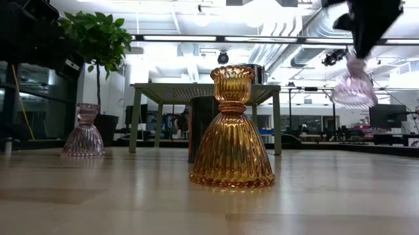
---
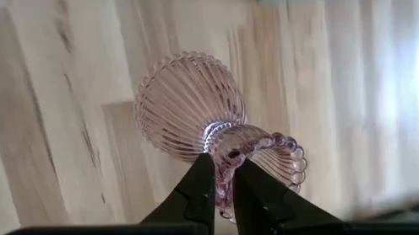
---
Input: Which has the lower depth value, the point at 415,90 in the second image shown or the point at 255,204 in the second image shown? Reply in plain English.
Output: The point at 255,204 in the second image shown is the nearer one.
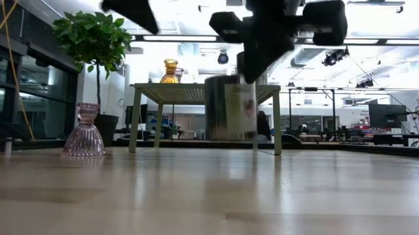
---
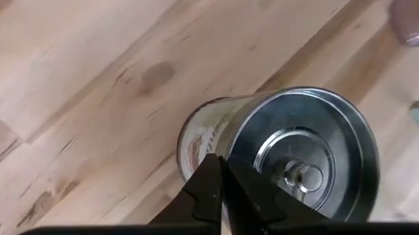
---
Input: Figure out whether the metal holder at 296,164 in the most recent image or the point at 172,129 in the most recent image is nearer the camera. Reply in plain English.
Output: The metal holder at 296,164 in the most recent image is nearer the lens.
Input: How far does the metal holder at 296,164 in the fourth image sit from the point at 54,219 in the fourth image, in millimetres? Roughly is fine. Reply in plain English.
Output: Best guess: 184 mm.
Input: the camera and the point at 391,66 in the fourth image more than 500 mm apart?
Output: no
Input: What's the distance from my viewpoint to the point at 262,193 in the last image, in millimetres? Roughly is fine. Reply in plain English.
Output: Somewhere near 73 mm.
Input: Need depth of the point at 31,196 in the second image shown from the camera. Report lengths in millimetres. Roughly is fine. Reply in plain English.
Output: It's 266 mm away.
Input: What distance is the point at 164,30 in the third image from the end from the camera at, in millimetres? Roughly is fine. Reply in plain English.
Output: The depth is 276 mm.
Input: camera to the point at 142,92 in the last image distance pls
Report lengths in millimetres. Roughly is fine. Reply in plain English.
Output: The camera is 211 mm from the point at 142,92 in the last image.
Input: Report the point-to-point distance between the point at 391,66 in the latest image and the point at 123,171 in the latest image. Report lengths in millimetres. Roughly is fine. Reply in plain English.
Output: The distance is about 290 mm.
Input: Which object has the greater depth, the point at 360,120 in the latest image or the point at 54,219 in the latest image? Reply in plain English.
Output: I think the point at 54,219 in the latest image.
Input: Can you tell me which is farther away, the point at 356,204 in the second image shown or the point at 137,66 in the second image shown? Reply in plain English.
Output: The point at 356,204 in the second image shown, it's more distant.
